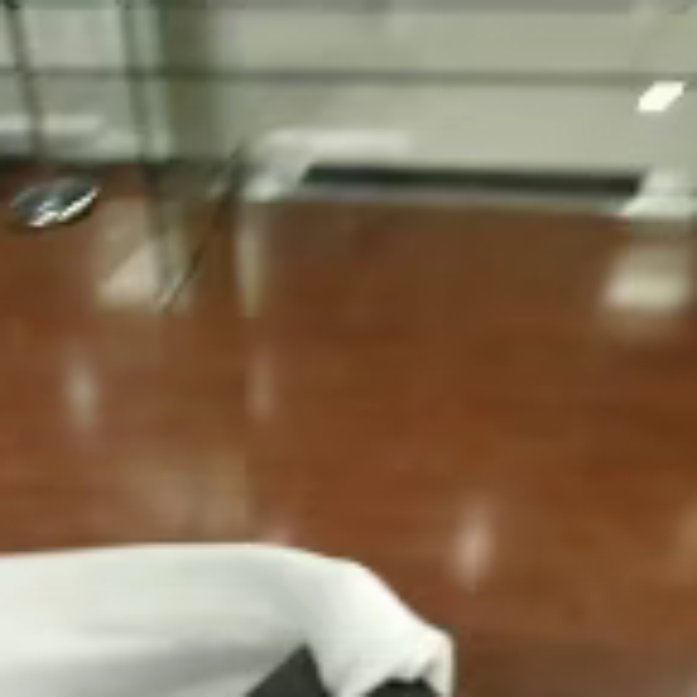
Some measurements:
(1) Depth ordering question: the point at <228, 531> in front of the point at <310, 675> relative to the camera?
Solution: No
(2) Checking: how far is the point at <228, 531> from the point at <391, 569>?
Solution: Roughly 16.6 cm.
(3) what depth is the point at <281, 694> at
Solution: The point at <281, 694> sits about 16.0 cm away.
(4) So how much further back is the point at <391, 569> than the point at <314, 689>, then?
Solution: The point at <391, 569> is 83.2 cm farther back.
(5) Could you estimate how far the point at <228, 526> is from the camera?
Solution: 105.3 cm or so.
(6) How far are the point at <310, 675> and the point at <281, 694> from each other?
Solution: Around 1.1 cm.
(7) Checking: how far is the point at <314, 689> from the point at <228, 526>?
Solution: About 90.4 cm apart.
